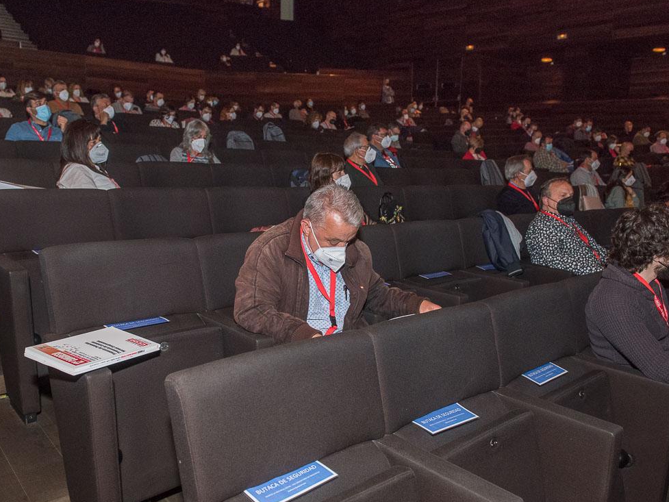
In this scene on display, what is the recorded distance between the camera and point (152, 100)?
10569 millimetres

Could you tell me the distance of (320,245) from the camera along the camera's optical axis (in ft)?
6.93

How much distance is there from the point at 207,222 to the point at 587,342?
7.44ft

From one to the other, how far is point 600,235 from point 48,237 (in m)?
4.11

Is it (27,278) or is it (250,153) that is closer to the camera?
(27,278)

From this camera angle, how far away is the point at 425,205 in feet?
15.3

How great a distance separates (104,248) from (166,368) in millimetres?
562

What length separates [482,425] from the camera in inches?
66.5

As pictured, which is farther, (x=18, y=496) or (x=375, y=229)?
(x=375, y=229)

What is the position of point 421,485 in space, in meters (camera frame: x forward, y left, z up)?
(1.44, -0.22, -0.60)

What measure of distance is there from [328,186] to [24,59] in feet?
40.5

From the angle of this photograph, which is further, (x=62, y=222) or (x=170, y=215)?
(x=170, y=215)

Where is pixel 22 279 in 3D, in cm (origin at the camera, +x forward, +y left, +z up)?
(222, 126, -11)

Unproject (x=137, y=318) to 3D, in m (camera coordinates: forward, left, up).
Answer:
(2.26, 0.81, -0.28)

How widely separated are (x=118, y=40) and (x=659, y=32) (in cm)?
1299

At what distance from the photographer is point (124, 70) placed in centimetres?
1344

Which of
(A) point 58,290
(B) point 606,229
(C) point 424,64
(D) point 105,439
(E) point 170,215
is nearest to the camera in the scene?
(D) point 105,439

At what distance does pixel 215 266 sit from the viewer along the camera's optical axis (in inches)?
98.4

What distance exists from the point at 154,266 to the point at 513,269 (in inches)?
86.6

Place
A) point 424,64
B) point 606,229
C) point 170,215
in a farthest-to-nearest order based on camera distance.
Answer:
1. point 424,64
2. point 606,229
3. point 170,215

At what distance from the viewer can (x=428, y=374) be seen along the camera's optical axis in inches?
67.5

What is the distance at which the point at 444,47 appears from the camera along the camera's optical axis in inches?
634

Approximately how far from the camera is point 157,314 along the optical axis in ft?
7.60
